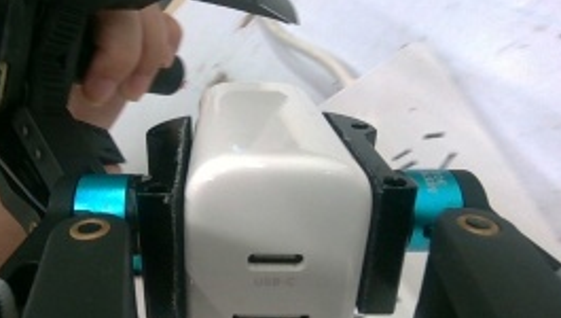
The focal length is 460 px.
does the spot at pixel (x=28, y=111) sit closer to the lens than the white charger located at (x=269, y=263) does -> No
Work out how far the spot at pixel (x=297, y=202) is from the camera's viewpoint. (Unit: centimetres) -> Approx. 7.9 cm
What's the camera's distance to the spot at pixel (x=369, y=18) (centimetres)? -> Approx. 29.8 cm
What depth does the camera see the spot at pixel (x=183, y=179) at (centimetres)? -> Approx. 8.5 cm
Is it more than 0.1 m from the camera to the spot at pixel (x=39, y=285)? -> No
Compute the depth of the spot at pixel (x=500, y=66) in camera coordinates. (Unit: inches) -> Approx. 8.9 in
